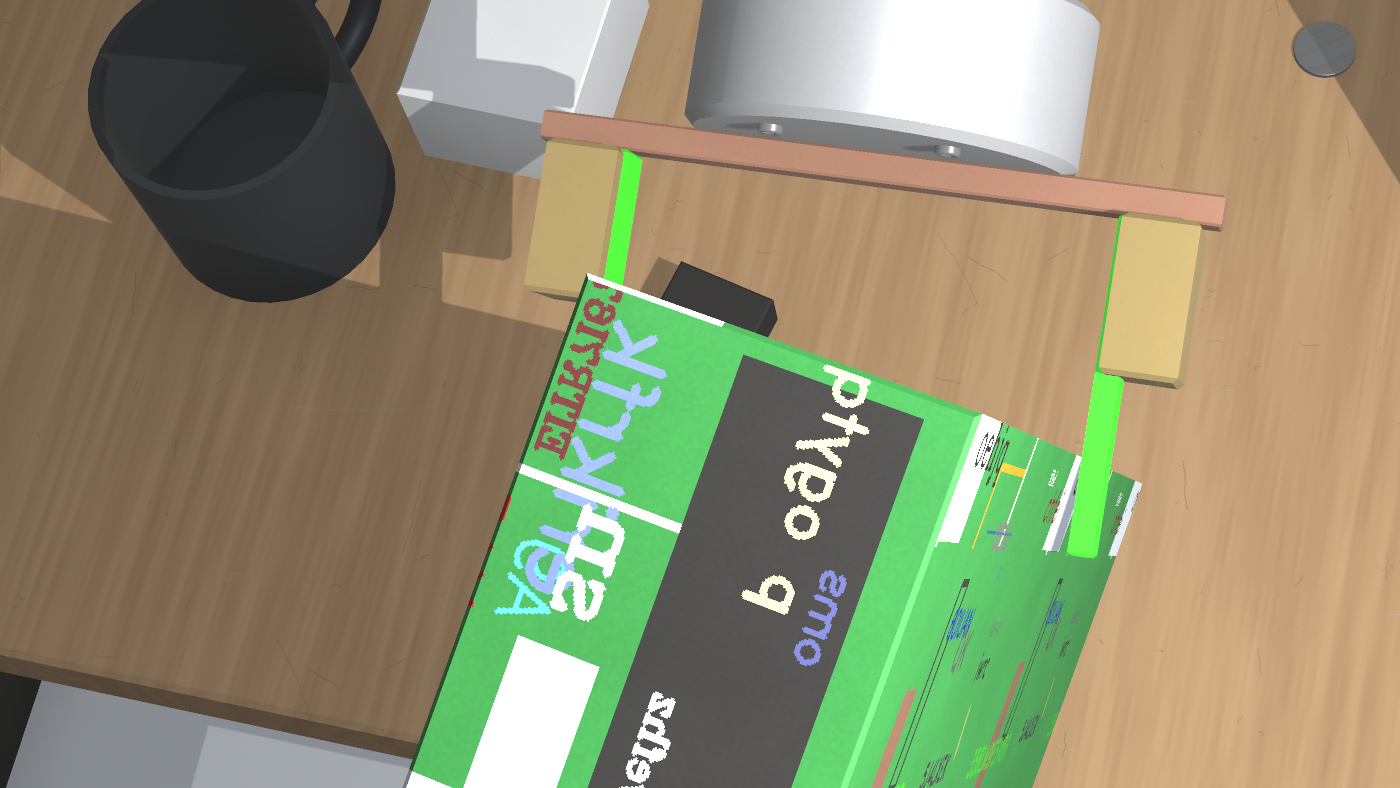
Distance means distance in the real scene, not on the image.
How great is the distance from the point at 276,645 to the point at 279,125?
0.18 meters

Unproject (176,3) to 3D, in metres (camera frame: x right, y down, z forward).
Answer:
(-0.162, -0.121, 0.833)

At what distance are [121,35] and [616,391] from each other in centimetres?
48.6

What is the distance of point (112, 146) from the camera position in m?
0.82

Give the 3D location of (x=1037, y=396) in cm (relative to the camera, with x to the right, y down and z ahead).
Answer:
(10.4, 0.1, 82.8)

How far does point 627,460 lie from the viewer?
1.247ft

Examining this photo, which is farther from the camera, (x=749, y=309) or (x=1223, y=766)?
(x=749, y=309)

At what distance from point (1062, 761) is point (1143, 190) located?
1.037 ft

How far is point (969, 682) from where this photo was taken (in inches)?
18.11

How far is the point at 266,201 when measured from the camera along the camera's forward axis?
2.652 ft

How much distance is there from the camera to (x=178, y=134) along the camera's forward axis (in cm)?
88.3

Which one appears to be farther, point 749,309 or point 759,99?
point 749,309

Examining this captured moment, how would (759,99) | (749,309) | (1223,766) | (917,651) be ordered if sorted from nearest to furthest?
(917,651) → (759,99) → (1223,766) → (749,309)

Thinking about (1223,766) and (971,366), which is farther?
(971,366)

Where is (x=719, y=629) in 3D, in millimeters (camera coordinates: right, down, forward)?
(3, 33, 375)

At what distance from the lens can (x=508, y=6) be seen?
2.786 feet

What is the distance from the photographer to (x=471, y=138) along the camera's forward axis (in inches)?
33.82

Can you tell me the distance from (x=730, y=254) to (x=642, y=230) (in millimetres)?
30

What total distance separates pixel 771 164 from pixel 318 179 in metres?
0.32

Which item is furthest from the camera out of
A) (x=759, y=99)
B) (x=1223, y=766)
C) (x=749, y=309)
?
(x=749, y=309)

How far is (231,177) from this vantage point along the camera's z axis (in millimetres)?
884

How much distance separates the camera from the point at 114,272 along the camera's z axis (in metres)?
0.88

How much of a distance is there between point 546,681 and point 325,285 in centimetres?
50.3
